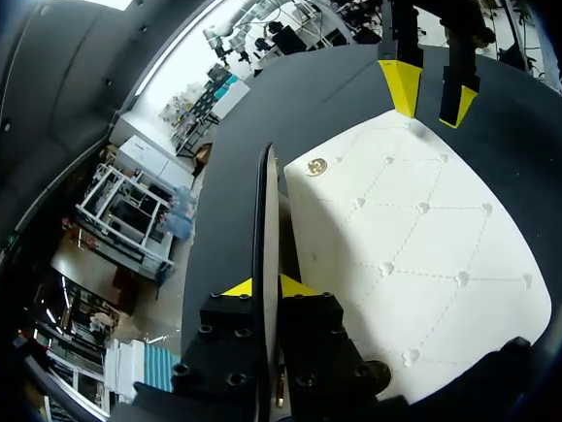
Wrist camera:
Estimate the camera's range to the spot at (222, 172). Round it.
The distance between the lens and the spot at (222, 172) is 61cm.
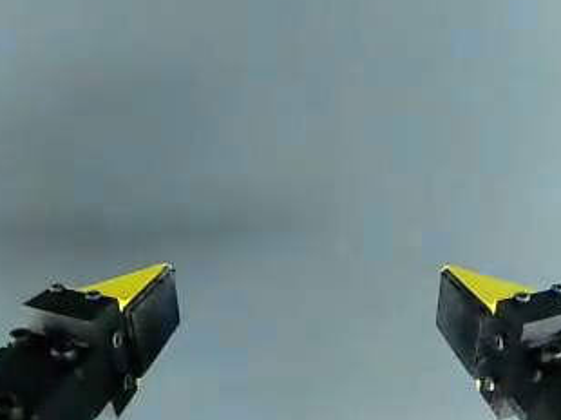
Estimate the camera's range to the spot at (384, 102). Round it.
The distance between the lens and the spot at (384, 102) is 24cm.
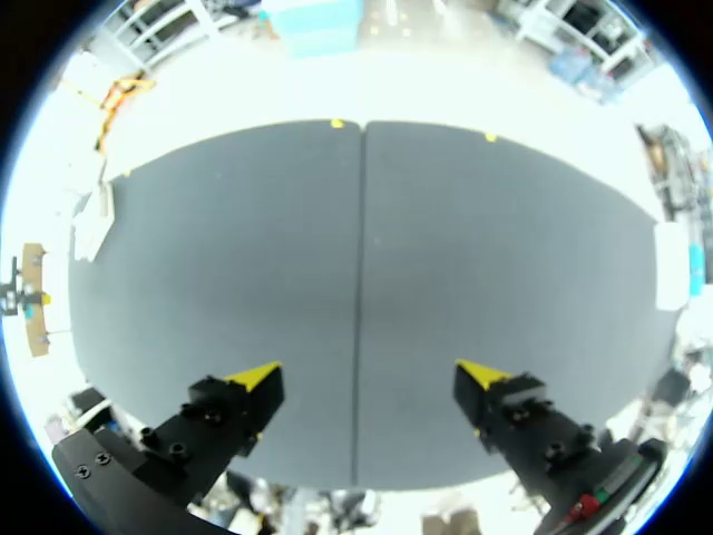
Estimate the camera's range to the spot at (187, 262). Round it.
The distance between the lens and the spot at (187, 262) is 32cm.
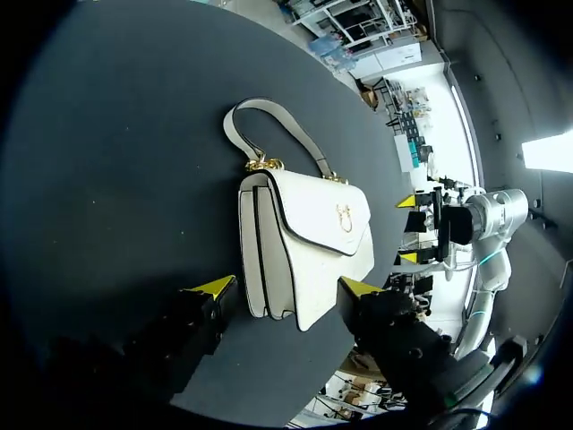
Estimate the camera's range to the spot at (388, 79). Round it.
The distance between the lens and the spot at (388, 79) is 351cm.
